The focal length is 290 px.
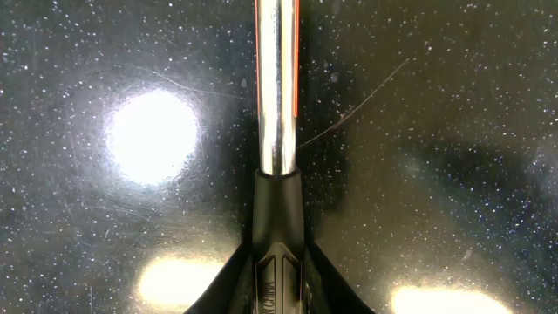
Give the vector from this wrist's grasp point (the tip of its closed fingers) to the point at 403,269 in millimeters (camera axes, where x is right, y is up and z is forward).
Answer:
(45, -10, 4)

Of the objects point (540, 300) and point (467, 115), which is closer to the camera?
point (467, 115)

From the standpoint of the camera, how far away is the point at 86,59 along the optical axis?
0.262 feet

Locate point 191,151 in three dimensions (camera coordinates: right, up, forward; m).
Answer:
(-0.027, 0.003, 0.089)

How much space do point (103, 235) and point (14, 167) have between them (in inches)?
1.34

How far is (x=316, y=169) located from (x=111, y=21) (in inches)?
2.83

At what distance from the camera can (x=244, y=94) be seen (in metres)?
0.08

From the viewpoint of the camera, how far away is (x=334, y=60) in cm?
8.1

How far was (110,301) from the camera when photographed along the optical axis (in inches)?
4.11

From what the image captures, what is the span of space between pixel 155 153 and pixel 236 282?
0.152 feet

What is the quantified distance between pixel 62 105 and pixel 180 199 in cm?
4.4

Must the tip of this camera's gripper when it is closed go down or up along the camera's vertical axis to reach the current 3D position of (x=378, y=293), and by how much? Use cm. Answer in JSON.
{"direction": "down", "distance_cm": 1.9}

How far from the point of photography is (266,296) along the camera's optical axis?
0.09 m

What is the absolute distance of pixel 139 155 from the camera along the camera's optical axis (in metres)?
0.09

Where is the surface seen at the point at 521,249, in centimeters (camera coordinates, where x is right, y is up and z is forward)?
(8.8, -3.2, 10.2)

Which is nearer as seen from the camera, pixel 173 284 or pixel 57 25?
pixel 57 25

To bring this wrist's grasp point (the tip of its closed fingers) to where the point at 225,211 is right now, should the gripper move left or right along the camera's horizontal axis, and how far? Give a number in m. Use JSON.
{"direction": "left", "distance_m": 0.018}

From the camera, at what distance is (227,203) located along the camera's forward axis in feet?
0.31

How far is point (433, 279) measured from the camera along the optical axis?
105 mm

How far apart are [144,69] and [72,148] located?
34 mm

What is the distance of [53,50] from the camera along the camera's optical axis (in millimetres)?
79

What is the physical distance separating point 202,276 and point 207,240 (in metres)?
0.01

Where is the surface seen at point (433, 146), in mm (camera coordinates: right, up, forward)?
(49, 4, 90)

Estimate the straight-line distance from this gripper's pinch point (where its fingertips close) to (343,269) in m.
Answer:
0.03
